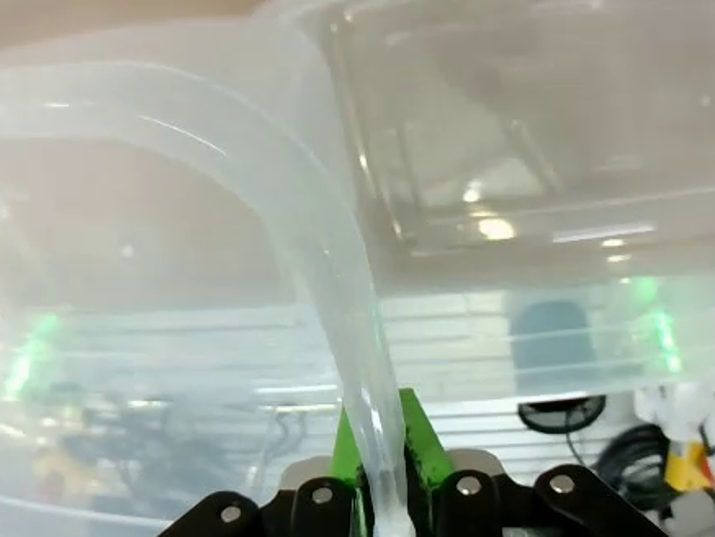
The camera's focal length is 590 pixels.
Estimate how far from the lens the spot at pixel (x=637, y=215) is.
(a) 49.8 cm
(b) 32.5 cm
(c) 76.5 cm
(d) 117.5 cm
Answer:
(b) 32.5 cm
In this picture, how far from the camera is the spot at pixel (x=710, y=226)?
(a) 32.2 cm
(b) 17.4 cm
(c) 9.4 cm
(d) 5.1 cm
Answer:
(a) 32.2 cm
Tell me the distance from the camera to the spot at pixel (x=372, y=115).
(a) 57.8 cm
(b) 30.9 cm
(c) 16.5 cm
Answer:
(b) 30.9 cm
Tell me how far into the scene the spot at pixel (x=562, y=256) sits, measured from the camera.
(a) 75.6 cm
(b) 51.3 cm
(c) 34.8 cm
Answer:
(c) 34.8 cm
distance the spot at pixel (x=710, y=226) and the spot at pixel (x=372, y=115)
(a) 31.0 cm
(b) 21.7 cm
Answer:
(b) 21.7 cm
